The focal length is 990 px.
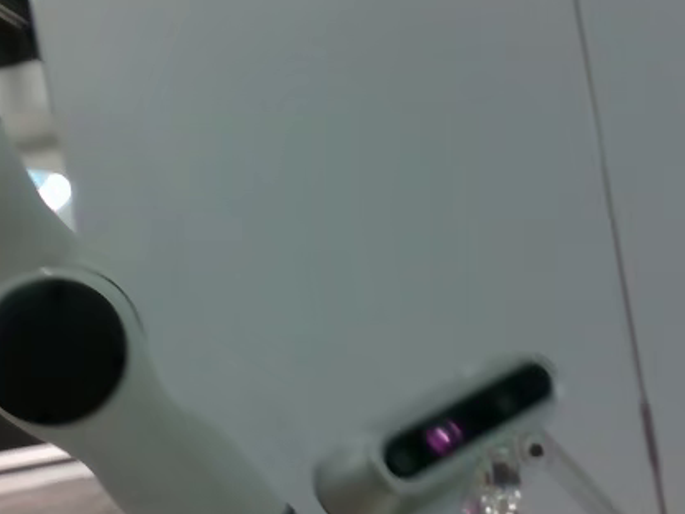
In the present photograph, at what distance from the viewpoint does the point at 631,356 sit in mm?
674

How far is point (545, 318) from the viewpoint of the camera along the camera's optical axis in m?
0.683

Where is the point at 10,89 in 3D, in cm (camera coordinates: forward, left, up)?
(402.5, 133.6, 67.2)

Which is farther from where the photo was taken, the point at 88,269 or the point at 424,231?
the point at 424,231

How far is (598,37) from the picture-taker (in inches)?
26.74

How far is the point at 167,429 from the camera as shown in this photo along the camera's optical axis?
1.389 feet

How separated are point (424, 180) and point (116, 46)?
25.1 centimetres

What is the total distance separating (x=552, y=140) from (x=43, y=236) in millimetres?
377

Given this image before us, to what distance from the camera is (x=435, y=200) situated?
69.8 cm

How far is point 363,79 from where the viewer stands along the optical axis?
70.9 centimetres

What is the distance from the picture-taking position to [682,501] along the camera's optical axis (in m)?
0.668

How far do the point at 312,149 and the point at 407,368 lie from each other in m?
0.170

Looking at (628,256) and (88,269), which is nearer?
(88,269)

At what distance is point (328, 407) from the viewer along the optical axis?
0.708m

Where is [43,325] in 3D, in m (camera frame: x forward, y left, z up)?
(0.400, 0.121, -0.028)

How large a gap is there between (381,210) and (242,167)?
106mm

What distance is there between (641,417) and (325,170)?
274 mm

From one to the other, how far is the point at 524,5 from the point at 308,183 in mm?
189

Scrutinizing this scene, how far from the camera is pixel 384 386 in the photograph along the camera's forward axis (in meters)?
0.702

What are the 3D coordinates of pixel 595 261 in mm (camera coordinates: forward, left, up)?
(678, -169, -3)
